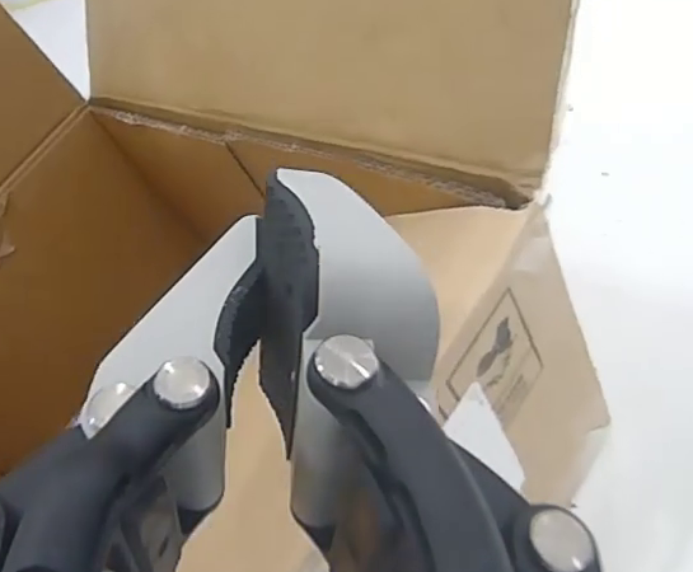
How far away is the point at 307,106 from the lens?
0.793ft

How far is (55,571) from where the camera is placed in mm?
62

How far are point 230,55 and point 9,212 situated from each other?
173 millimetres

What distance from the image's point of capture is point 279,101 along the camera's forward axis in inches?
9.85

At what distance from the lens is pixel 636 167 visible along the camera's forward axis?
0.356 m

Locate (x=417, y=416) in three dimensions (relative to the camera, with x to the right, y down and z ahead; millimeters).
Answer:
(9, 17, 83)

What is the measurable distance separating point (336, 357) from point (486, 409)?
0.118 m

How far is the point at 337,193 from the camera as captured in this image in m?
0.111

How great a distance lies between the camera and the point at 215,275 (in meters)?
0.106

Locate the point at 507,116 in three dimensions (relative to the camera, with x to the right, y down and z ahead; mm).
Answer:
(49, -52, 188)

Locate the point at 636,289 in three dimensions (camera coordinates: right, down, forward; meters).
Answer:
(0.142, 0.002, 0.317)

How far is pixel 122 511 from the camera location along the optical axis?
0.237 ft

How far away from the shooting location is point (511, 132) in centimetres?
18.8

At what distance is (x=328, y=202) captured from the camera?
0.108 metres
